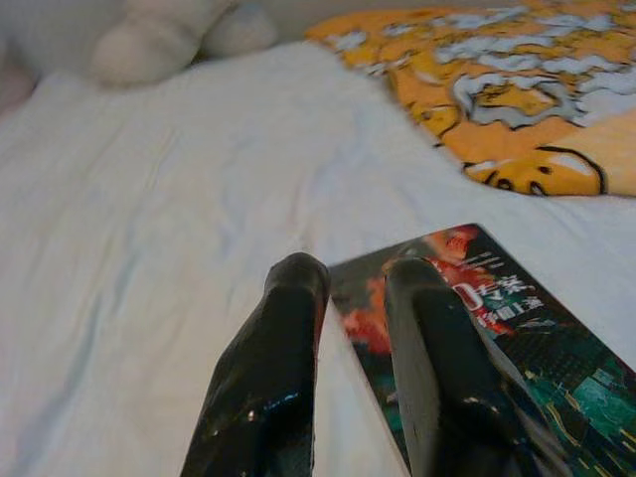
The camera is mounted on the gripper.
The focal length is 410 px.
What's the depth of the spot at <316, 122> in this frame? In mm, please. Maybe 607 millimeters.
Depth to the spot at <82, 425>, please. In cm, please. Roughly 24.8 centimeters.
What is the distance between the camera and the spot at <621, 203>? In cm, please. The depth is 35.5 centimeters.
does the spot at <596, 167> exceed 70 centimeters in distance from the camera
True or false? false
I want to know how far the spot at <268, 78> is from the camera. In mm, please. Roughly 831 millimeters.
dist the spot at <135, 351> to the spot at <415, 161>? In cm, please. About 34.7 centimeters, straight-line.
